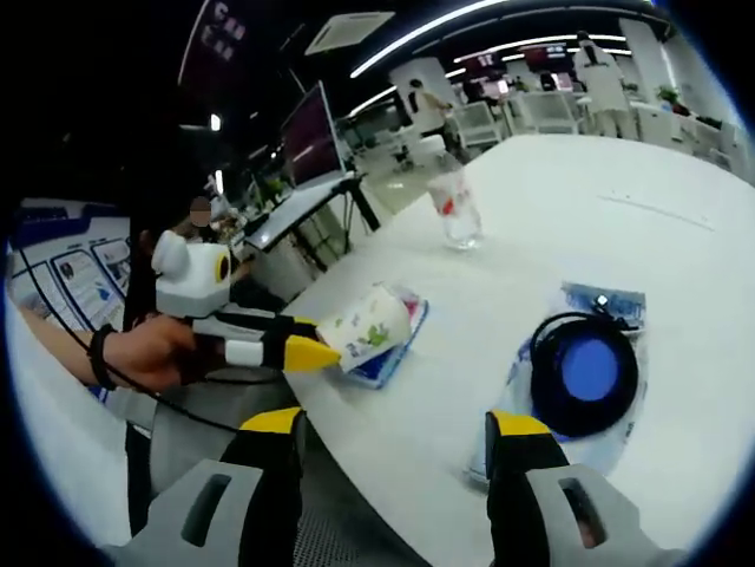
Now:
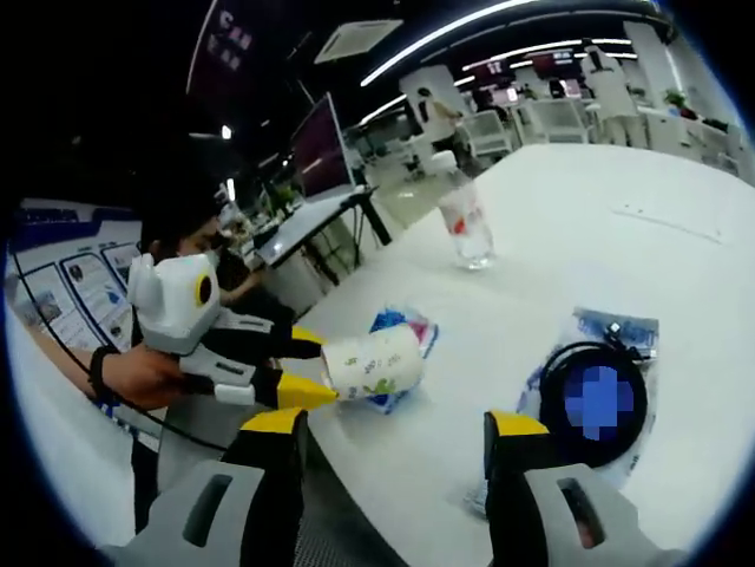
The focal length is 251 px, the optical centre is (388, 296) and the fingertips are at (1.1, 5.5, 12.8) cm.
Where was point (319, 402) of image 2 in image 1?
[321, 362]
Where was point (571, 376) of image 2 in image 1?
[561, 346]
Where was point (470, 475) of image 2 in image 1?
[467, 445]
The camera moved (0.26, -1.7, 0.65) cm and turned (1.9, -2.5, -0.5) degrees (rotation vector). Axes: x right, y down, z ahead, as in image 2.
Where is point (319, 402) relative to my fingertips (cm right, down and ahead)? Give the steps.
Match in image 1: (321, 362)
Lens distortion: too large to triangulate
Estimated depth ≈ 17.9 cm
Right of the camera ≈ -5.4 cm
Down from the camera ≈ 8.3 cm
Offset = (right, down, depth) - fingertips = (-5.4, 8.3, 17.9) - (1.1, 5.5, 12.8) = (-6.5, 2.8, 5.1) cm
Is that point where the fingertips would close? no
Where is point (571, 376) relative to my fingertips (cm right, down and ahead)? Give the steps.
Match in image 1: (561, 346)
Lens distortion: too large to triangulate
Estimated depth ≈ 16.2 cm
Right of the camera ≈ 15.4 cm
Down from the camera ≈ 6.7 cm
Offset = (right, down, depth) - fingertips = (15.4, 6.7, 16.2) - (1.1, 5.5, 12.8) = (14.3, 1.2, 3.4) cm
Is that point where the fingertips would close? no
